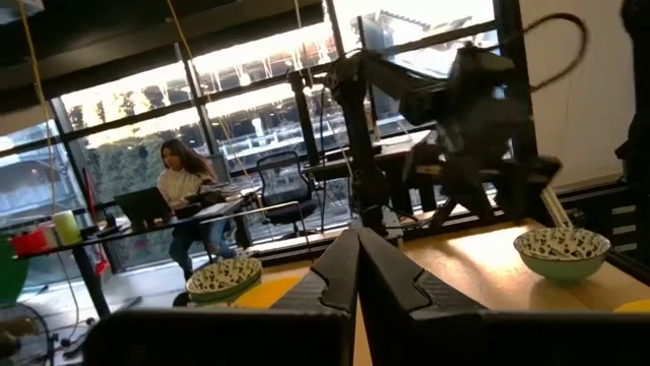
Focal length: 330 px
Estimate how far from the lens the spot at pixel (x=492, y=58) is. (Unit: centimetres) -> 43.0
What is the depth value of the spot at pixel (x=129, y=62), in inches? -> 119.2
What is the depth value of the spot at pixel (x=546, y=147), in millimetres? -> 2514
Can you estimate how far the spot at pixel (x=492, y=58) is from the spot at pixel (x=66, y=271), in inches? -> 155.4
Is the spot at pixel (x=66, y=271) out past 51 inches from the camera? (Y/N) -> Y
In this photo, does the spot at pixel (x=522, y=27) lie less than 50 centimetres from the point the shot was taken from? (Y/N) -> N
